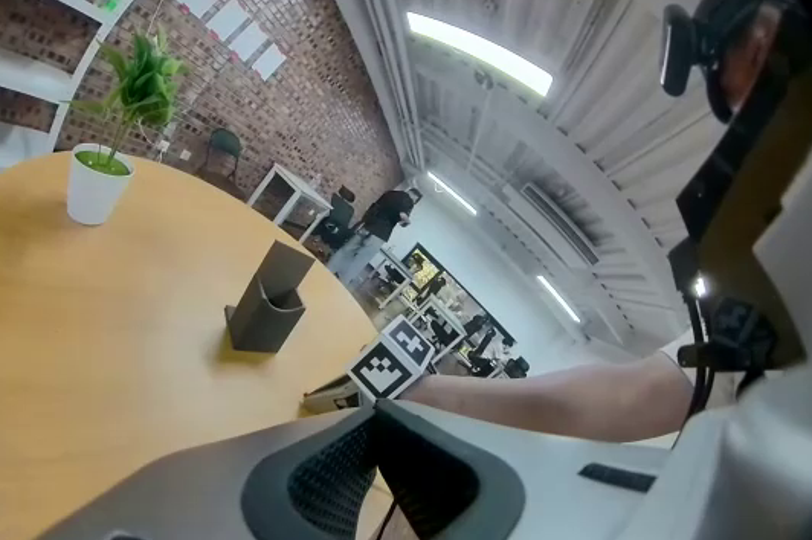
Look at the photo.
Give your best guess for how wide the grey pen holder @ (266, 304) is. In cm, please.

Approximately 8.3 centimeters.

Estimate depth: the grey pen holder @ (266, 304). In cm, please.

Its depth is about 27.9 centimeters.

